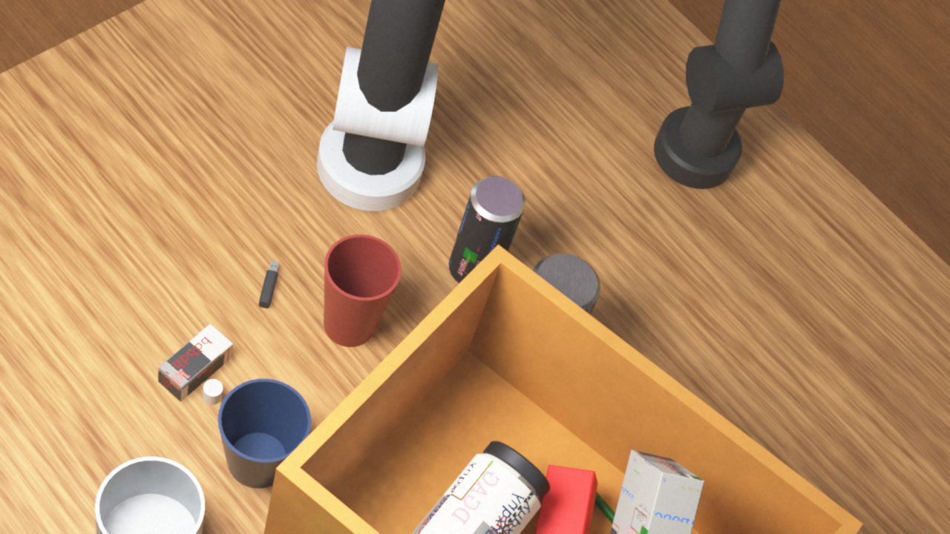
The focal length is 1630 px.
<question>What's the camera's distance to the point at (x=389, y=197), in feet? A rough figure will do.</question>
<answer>About 5 feet from the camera.</answer>
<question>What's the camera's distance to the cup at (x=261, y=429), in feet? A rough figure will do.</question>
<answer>About 5 feet from the camera.</answer>
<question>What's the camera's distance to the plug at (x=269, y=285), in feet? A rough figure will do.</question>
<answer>About 5 feet from the camera.</answer>
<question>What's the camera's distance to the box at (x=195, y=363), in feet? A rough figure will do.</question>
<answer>About 5 feet from the camera.</answer>
